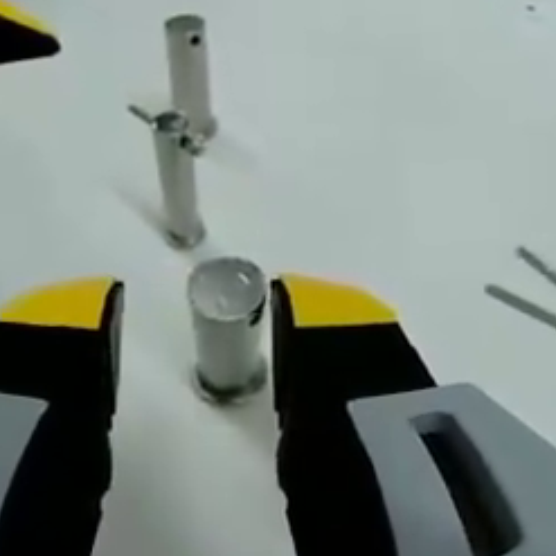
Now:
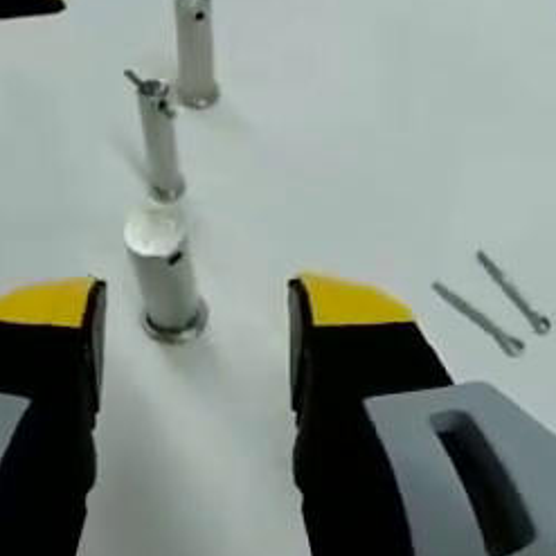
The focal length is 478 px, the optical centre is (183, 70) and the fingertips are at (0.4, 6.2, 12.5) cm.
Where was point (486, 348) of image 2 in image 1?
[548, 337]
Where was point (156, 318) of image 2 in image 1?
[211, 379]
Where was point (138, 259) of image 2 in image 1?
[203, 321]
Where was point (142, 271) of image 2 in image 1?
[203, 332]
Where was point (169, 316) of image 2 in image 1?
[226, 376]
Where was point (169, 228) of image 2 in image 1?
[243, 288]
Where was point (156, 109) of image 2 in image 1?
[177, 145]
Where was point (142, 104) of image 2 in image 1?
[159, 142]
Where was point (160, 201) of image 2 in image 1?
[179, 249]
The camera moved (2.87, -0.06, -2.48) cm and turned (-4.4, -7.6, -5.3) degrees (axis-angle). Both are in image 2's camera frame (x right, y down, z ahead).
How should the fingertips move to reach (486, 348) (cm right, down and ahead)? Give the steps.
Match in image 1: (548, 337)
Lens distortion: too large to triangulate
Depth ≈ 13.9 cm
Right of the camera ≈ 12.2 cm
Down from the camera ≈ 11.2 cm
From the fingertips = (right, down, depth) - fingertips = (12.2, 11.2, 13.9) - (0.4, 6.2, 12.5) = (11.8, 5.0, 1.4) cm
Between the fingers? no
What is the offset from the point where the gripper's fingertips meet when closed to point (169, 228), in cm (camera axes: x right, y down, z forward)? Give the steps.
Match in image 1: (243, 288)
Lens distortion: large, but it mostly cancels out here
Without the rotation = (243, 288) rotated by (4.4, 7.6, 5.3) degrees = (287, 257)
Parallax in x = 287 - 169 = 118 px
Pixels from centre = 287 - 183 = 104 px
Depth = (focal length * move right - pixels from centre * move ahead) / parallax = (478 * 2.87 - 104 * (-2.48)) / 118 = (1371.86 - (-257.92)) / 118 = 1629.78 / 118 = 13.8 cm
Right of the camera = (x - centre x) * depth / focal length = (169 - 183) * 13.8 / 478 = -0.4 cm
Down from the camera = (y - centre y) * depth / focal length = (228 - 70) * 13.8 / 478 = 4.6 cm
From the fingertips = (right, down, depth) - fingertips = (-0.4, 4.6, 13.8) - (0.4, 6.2, 12.5) = (-0.8, -1.6, 1.3) cm
Between the fingers? maybe
